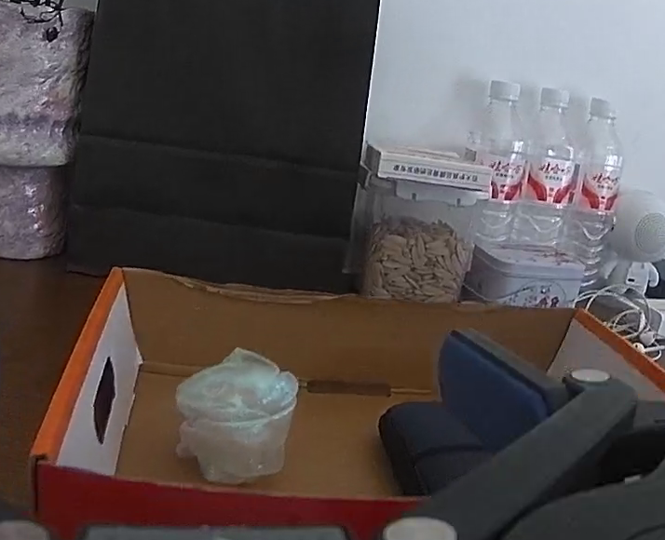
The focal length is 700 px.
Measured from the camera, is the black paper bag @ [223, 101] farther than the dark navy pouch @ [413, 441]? Yes
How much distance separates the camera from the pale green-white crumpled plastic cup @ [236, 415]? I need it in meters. The pale green-white crumpled plastic cup @ [236, 415] lies at roughly 0.33 m from the camera.
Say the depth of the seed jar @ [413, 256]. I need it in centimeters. The seed jar @ [413, 256] is at a depth of 65 cm.
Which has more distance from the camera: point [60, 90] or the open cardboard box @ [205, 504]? Comparing how far the open cardboard box @ [205, 504] and point [60, 90] are from the camera, the farther is point [60, 90].
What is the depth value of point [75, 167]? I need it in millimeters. The depth of point [75, 167] is 594 mm.
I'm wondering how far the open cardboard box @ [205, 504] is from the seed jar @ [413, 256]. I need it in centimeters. Going straight from the seed jar @ [413, 256] to the open cardboard box @ [205, 504] covers 44 cm.
